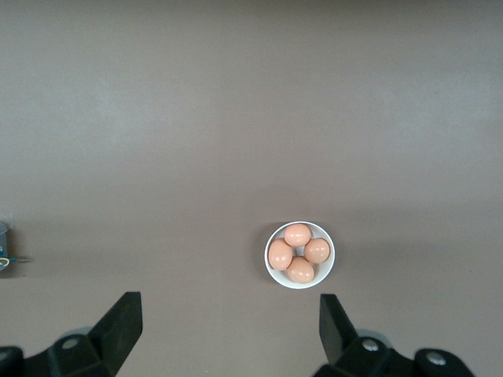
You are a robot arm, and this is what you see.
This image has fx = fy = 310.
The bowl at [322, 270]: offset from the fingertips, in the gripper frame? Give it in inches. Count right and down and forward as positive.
[+5.3, +4.8, +13.7]
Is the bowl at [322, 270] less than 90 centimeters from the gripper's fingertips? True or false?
True
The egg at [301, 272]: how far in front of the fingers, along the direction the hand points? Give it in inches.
12.9
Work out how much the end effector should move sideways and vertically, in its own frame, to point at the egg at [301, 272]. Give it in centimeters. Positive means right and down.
[+9.3, +11.7]
